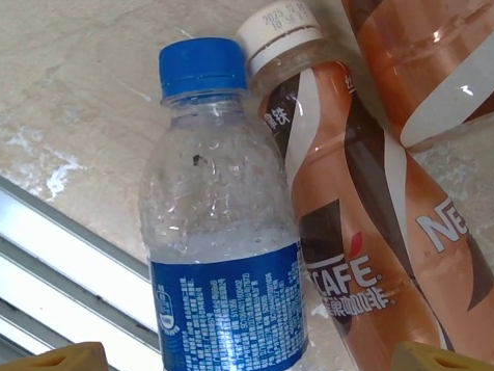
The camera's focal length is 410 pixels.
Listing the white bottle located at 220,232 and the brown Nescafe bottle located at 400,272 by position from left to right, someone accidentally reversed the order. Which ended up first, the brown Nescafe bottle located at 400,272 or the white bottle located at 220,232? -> the brown Nescafe bottle
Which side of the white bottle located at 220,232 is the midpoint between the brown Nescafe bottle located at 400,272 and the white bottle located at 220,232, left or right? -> right
